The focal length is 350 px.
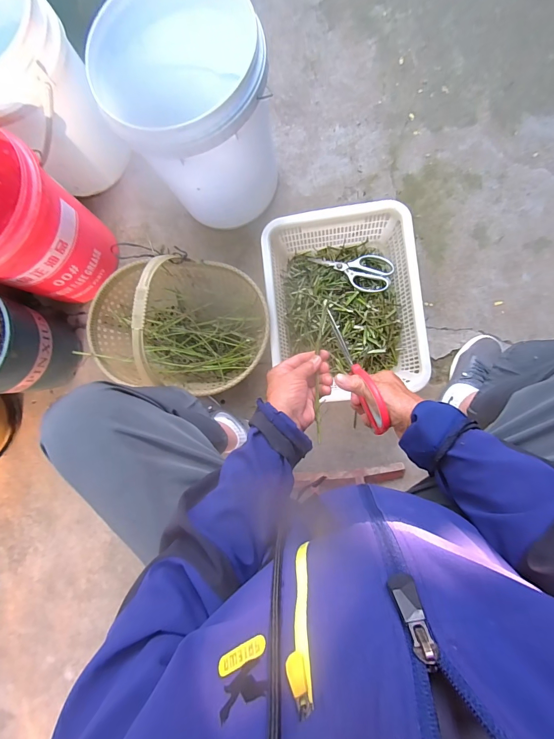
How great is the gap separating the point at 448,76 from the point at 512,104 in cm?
17.6

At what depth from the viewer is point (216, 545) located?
343mm

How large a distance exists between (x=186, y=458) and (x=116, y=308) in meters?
0.576

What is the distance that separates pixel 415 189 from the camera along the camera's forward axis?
34.04 inches

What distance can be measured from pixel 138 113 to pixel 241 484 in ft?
2.631

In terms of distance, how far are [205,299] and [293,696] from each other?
0.796 metres

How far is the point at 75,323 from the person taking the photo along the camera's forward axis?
0.955 m

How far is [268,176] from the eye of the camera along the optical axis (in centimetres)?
83.3

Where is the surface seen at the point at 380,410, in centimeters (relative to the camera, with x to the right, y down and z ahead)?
(12.7, 5.0, 42.1)

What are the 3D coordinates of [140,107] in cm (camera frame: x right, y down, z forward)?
(-29.0, -55.8, 73.5)

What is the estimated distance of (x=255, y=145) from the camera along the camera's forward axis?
70.7cm

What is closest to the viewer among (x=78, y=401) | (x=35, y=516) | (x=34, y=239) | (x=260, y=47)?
(x=78, y=401)

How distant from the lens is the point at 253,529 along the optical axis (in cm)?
36.8

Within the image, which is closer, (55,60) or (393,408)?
(393,408)

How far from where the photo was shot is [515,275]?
81.8 centimetres

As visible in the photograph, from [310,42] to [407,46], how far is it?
257 mm

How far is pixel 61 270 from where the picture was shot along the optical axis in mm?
795

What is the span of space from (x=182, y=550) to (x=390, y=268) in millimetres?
732

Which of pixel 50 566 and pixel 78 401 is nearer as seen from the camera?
pixel 78 401

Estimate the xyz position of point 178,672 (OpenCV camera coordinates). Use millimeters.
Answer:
(-58, 178, 203)

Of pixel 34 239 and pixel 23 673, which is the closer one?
pixel 34 239

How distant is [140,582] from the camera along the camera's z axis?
1.093 ft

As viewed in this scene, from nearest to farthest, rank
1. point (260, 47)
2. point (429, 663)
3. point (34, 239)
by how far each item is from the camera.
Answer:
point (429, 663) < point (260, 47) < point (34, 239)
